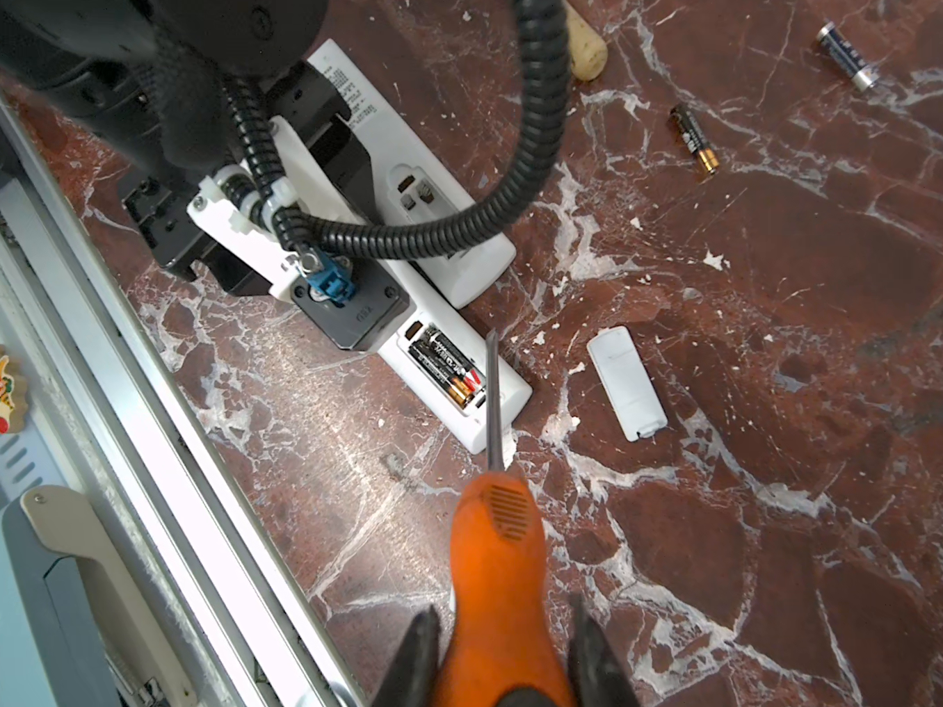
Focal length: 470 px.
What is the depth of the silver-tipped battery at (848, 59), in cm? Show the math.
Actual size: about 4.3 cm
Endpoints: (821, 28), (872, 86)
Size in the image = sqrt((872 - 821)^2 + (86 - 28)^2) = 77 px
Distance from the camera = focal length * actual size / size in the image = 470 * 4.3 / 77 = 26.2 cm
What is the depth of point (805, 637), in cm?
25.4
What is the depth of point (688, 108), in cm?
28.7
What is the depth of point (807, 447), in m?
0.263
